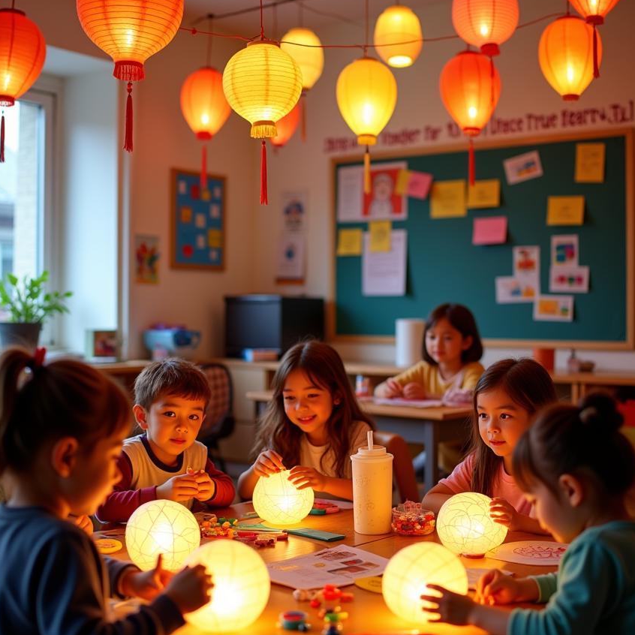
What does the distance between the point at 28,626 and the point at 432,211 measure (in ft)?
14.0

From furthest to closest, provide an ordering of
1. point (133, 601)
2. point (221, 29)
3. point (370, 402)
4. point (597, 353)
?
point (221, 29), point (597, 353), point (370, 402), point (133, 601)

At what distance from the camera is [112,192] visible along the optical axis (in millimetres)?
4949

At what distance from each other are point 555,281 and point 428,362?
1.02 m

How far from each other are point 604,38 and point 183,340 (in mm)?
2808

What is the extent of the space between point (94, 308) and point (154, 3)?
2.95m

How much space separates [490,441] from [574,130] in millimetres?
3153

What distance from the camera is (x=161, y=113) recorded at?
17.2ft

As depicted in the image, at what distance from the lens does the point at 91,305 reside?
16.6ft

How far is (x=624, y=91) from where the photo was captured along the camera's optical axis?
4.55 m

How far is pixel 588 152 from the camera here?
4.67m

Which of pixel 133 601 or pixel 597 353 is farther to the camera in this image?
pixel 597 353

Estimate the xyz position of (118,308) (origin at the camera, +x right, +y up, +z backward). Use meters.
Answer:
(-1.14, 0.05, -4.97)

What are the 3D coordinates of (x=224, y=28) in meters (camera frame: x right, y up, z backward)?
(-0.59, 1.84, -5.51)

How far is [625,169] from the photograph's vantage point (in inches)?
179

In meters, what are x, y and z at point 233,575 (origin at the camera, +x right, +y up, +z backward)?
(-0.13, -0.39, -1.32)

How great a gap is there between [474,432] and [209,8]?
150 inches

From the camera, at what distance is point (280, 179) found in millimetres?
5826

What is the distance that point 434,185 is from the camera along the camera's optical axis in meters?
5.16

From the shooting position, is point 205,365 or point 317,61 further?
point 205,365

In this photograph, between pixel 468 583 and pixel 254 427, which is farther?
pixel 254 427

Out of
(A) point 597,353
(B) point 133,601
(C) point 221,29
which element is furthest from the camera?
(C) point 221,29

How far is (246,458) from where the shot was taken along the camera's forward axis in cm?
535
